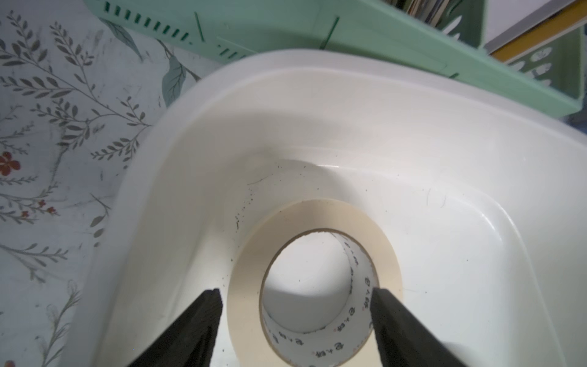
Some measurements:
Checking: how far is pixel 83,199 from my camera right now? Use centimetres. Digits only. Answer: 14.0
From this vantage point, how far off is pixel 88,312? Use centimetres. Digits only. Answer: 6.2
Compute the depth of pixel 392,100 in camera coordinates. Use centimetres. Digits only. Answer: 10.5
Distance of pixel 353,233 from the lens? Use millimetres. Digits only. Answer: 140
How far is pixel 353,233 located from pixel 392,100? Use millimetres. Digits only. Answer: 80
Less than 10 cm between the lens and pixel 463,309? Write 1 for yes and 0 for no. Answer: 0
